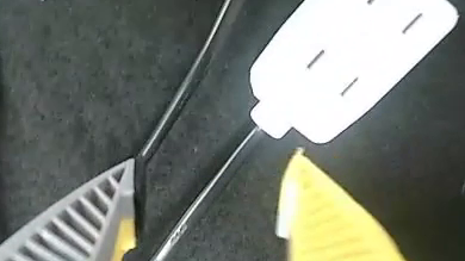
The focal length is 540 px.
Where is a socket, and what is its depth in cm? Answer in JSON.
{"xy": [354, 41], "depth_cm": 14.0}
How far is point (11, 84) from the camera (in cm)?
17.1
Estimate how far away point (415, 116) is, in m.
0.16
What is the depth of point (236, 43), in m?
0.16
